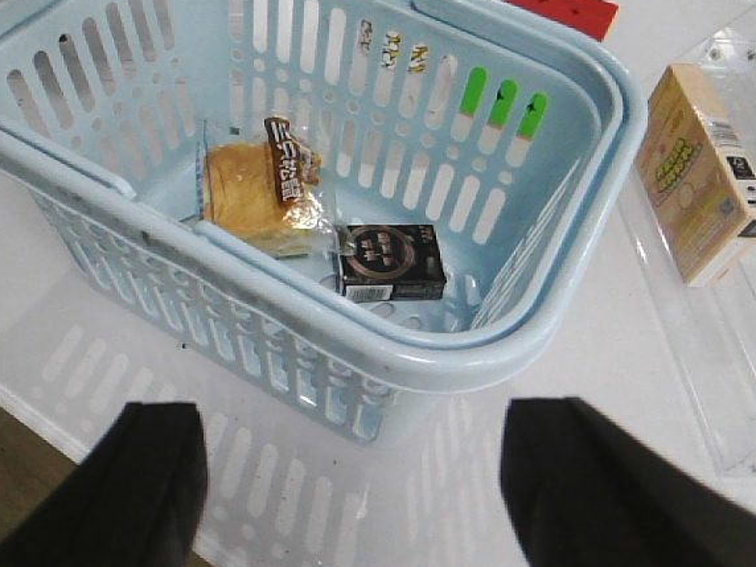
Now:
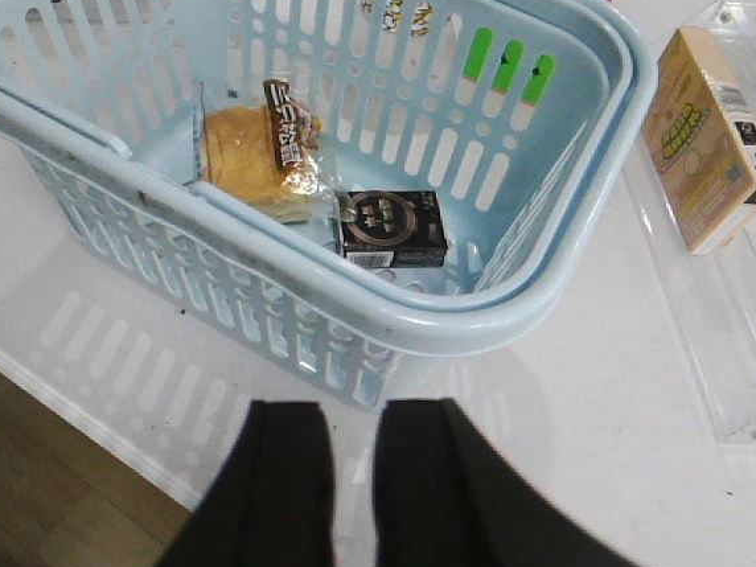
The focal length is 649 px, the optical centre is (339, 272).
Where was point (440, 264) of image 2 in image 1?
[439, 297]
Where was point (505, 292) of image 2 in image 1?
[502, 329]
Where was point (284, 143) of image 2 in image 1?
[285, 178]
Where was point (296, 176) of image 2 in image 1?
[297, 211]
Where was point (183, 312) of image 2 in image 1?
[183, 346]
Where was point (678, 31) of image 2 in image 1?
[669, 68]
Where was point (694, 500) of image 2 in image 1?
hidden
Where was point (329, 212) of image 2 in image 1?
[329, 245]
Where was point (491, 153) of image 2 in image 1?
[487, 188]
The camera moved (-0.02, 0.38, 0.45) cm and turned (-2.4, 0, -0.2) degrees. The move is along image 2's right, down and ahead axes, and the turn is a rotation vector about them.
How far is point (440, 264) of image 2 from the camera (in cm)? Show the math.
Match in image 1: (439, 297)
Lens distortion: small
With the camera's turn undone = (439, 297) rotated by (2.4, 0, 0.2) degrees = (439, 270)
Shift in y = 270 - 264 = 6 px, too small to triangulate
Depth by eye ≈ 44.8 cm
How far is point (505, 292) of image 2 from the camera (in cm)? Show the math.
Match in image 1: (502, 329)
Lens distortion: small
With the camera's turn undone = (502, 329) rotated by (2.4, 0, 0.2) degrees = (501, 302)
Shift in y = 302 - 292 = 10 px
Pixels from centre = 302 - 272 = 30 px
Depth = (focal length * move down - pixels from centre * move ahead) / shift = (649 * 0.38 - 30 * 0.45) / 10 = (246.62 - 13.5) / 10 = 233.12 / 10 = 23.3 cm
